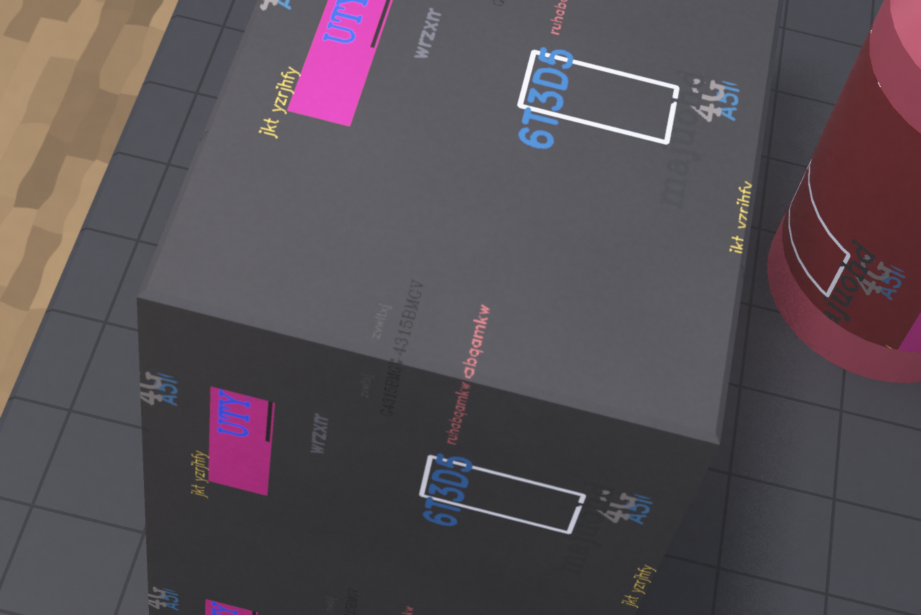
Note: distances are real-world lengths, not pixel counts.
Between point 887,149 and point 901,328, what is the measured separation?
0.189 feet

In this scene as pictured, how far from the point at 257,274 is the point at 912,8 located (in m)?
0.244

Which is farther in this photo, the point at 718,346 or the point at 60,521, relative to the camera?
the point at 60,521

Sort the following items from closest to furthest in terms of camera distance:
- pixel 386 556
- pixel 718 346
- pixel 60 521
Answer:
pixel 718 346, pixel 386 556, pixel 60 521

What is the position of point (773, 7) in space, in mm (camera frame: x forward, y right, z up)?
(223, 41, 39)

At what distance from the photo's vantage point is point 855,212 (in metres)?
0.423

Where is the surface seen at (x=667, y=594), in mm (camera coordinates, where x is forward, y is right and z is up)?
(415, 50, -70)

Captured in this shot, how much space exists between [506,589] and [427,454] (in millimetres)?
31

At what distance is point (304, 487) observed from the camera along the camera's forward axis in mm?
210

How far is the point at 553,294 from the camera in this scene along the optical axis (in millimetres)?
191

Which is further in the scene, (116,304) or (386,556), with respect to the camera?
(116,304)

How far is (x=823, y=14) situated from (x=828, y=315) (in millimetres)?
131

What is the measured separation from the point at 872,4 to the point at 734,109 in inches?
13.95

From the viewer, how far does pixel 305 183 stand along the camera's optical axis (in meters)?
0.196

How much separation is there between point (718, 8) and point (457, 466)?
0.070 metres

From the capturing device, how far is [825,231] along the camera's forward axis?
437 mm

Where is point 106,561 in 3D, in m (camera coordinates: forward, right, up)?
(0.400, -0.083, -0.059)

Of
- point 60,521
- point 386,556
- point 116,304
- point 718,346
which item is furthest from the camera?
point 116,304

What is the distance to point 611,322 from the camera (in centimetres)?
19.0

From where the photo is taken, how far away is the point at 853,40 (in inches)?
21.02

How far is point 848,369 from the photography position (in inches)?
18.11

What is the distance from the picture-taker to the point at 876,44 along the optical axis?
0.401 meters

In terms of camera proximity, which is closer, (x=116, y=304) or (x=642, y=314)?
(x=642, y=314)
